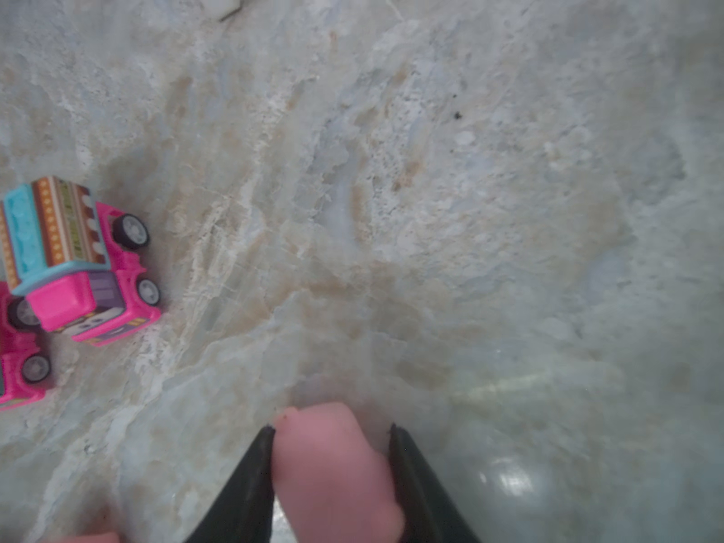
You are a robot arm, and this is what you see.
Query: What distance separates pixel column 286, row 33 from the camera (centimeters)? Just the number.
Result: 11.7
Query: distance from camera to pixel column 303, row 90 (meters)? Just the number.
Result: 0.114
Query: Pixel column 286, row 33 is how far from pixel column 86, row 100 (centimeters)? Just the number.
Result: 9.6
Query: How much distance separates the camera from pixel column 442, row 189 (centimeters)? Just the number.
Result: 10.5
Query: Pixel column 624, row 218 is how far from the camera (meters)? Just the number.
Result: 0.099
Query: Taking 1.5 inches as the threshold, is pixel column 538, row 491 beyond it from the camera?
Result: yes
